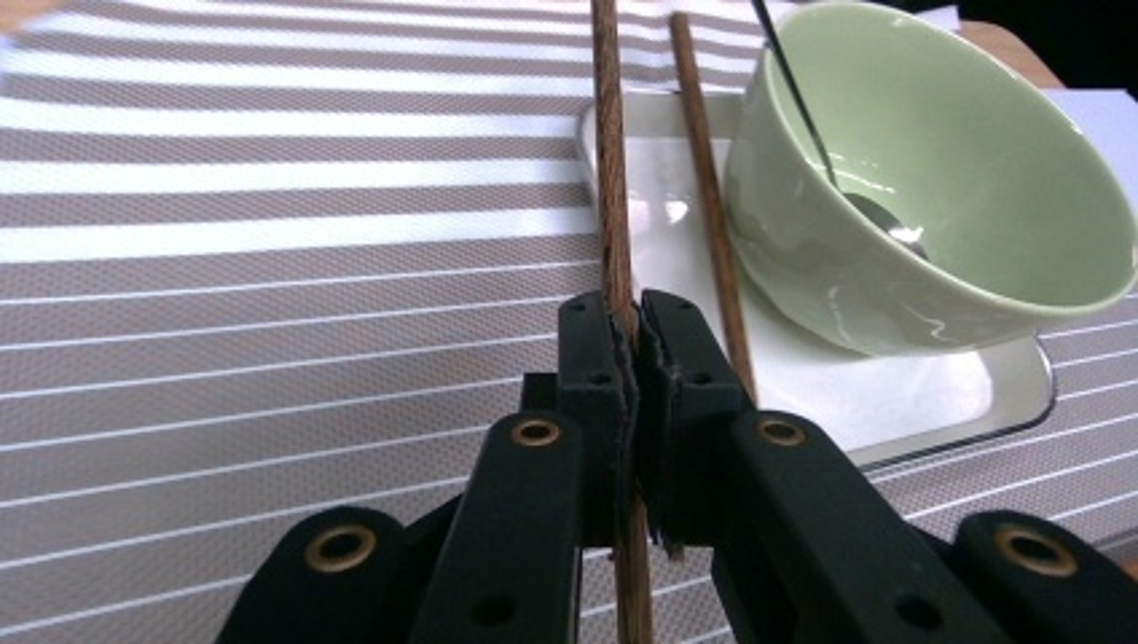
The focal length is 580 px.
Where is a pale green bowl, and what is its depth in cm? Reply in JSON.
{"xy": [954, 143], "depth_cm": 20.9}
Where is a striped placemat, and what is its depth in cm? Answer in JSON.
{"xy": [299, 234], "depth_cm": 17.3}
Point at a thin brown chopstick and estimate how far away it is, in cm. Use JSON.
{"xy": [680, 33], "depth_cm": 26.3}
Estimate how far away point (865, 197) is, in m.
0.216
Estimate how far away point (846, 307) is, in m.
0.162
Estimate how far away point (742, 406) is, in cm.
7.8
